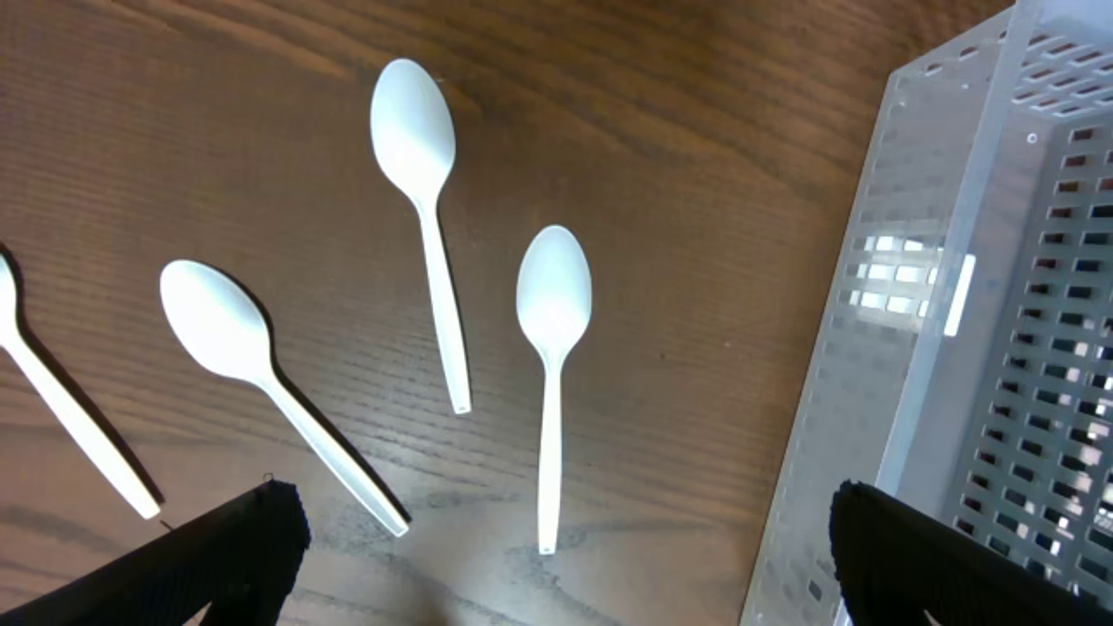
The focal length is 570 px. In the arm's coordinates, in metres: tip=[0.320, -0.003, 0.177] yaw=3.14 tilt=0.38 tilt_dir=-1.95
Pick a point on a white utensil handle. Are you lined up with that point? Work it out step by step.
White utensil handle: pixel (87, 433)
Spot straight below the gripper: (503, 342)
Error right in the picture ≈ -0.195 m
Error up in the picture ≈ -0.041 m
Picture right, in the arm's axes = (cos(yaw), sin(yaw)) = (cos(3.14), sin(3.14)) = (-1.000, 0.002)
Picture up, in the arm's axes = (-sin(yaw), cos(yaw)) = (-0.002, -1.000)
Move = error right × picture right + error up × picture up = -0.195 × (-1.000, 0.002) + (-0.041) × (-0.002, -1.000) = (0.195, 0.041) m
Target = tip + move = (0.320, -0.003) + (0.195, 0.041) = (0.515, 0.038) m
Length of the move = √(0.195² + 0.041²) = 0.199 m
Lined up (within 0.02 m)? 0.199 ≥ 0.02, so no
